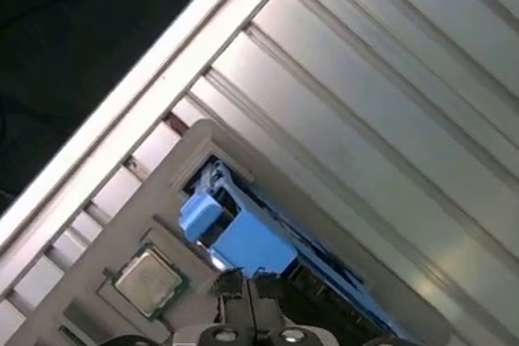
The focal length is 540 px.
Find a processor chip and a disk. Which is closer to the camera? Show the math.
Processor chip: at (149, 278), depth ~ 33.6 cm
Disk: at (236, 235), depth ~ 19.9 cm
Comparison: 19.9 < 33.6
Closer to the camera: disk
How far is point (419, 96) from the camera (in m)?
0.355
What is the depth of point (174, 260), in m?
0.338
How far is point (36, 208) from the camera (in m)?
0.357
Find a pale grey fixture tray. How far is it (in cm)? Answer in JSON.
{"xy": [86, 317], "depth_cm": 34.0}
